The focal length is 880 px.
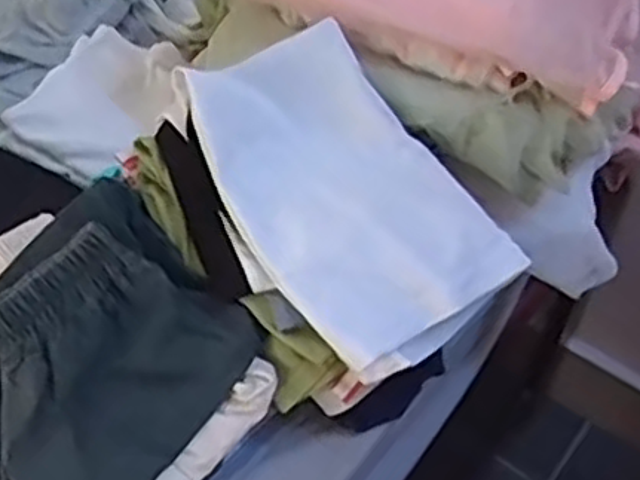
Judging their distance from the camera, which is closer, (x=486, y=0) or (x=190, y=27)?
(x=486, y=0)

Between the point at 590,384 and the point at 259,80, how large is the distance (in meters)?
0.824

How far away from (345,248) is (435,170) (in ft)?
0.370

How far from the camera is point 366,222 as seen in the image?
1.905 ft

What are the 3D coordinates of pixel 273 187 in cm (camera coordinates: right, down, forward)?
(-3.0, -3.4, 57.6)

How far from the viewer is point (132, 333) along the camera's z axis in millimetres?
534

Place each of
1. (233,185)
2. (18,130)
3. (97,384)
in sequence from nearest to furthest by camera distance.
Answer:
(97,384), (233,185), (18,130)

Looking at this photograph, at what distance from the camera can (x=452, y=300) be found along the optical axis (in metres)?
0.575

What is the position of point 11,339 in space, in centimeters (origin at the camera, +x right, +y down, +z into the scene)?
(-17.0, 5.5, 48.5)

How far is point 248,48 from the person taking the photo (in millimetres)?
712

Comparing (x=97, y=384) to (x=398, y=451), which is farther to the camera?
(x=398, y=451)

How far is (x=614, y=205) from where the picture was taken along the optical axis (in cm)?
102.4

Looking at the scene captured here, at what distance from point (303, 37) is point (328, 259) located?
7.26 inches

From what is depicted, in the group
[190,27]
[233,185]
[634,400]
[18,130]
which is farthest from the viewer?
[634,400]

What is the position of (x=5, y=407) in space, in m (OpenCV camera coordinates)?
(-0.171, 0.091, 0.481)

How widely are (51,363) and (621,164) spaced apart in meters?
0.580

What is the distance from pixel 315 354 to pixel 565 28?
297 millimetres

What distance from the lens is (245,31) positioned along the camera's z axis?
2.308 feet

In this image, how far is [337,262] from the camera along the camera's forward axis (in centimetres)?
56.6

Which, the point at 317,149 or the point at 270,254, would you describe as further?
the point at 317,149

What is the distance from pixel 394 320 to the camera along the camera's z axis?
56.0cm

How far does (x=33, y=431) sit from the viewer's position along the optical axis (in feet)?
1.582

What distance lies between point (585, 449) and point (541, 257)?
690 millimetres
